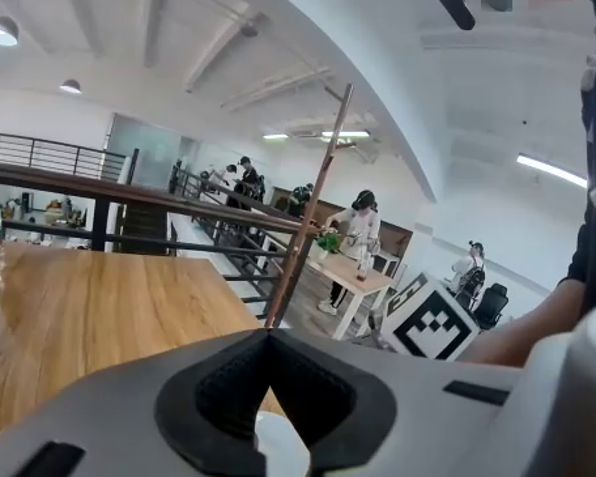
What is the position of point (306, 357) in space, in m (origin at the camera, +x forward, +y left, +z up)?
(0.078, -0.005, -0.051)

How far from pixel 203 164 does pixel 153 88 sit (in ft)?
8.224

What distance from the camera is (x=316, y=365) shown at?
73 mm

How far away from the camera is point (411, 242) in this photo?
3.942m

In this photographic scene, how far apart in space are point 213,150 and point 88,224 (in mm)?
3857

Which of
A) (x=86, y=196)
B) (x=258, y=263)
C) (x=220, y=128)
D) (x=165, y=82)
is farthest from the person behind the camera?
(x=220, y=128)

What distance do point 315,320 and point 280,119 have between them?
4928mm

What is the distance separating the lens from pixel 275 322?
5.076 feet

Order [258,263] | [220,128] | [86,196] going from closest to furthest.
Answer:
[86,196]
[258,263]
[220,128]

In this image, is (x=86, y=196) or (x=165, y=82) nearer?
(x=86, y=196)

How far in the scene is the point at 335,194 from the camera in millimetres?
5075

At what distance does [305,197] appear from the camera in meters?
4.181

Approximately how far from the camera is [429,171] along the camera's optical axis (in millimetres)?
2564

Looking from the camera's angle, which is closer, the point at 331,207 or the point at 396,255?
the point at 396,255

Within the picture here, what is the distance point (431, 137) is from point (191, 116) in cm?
552.7

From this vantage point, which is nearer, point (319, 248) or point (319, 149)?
point (319, 248)

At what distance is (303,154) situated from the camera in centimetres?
512.6

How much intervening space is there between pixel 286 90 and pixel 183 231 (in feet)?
11.395

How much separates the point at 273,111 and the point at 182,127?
2542 mm

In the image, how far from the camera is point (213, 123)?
484.5 cm

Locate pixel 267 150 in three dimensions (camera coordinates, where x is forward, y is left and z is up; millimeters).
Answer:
(5778, 914, 2744)

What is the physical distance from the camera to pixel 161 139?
421.4 centimetres

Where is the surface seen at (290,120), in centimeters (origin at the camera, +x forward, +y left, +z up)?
(460.7, 12.1, 301.6)
